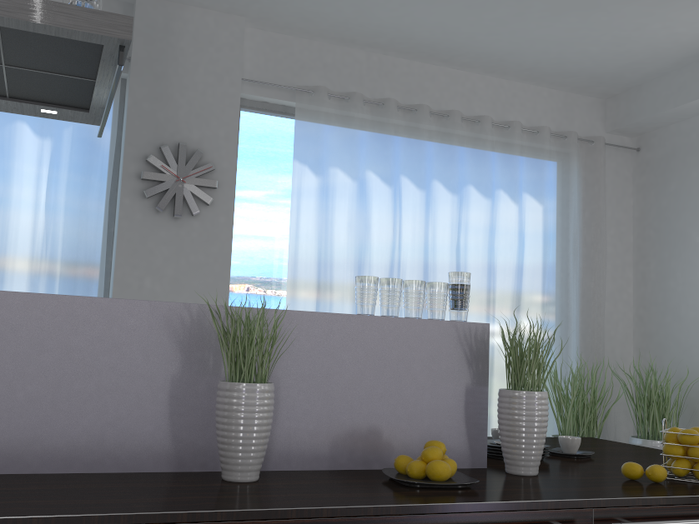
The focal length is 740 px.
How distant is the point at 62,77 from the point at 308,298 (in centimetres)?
304

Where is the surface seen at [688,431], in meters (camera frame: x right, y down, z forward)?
(1.01, 0.51, 2.25)

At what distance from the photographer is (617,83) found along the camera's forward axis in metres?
6.20

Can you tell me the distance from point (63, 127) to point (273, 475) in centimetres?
353

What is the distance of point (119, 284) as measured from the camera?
15.3 feet

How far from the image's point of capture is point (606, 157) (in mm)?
6529

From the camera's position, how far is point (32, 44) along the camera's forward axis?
214 cm

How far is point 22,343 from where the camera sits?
1815mm

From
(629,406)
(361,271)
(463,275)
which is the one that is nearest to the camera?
(463,275)

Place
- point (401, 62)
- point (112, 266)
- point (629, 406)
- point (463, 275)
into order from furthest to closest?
point (629, 406) > point (401, 62) > point (112, 266) > point (463, 275)

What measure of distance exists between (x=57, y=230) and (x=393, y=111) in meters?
2.57

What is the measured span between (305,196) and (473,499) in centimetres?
376

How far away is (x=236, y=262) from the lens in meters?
5.28

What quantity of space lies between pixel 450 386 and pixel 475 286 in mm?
3590

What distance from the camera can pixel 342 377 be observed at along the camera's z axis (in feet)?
7.02

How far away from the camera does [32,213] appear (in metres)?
4.56

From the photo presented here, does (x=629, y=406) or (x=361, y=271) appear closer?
(x=361, y=271)

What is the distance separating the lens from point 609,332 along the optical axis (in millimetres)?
6357

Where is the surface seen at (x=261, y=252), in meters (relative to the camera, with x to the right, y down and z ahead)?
(-0.64, -0.07, 5.36)

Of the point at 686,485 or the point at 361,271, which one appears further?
the point at 361,271

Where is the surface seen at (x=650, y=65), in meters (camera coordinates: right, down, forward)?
(2.32, -1.52, 5.80)

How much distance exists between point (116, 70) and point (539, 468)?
1768 millimetres

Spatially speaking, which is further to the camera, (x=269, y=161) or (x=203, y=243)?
(x=269, y=161)
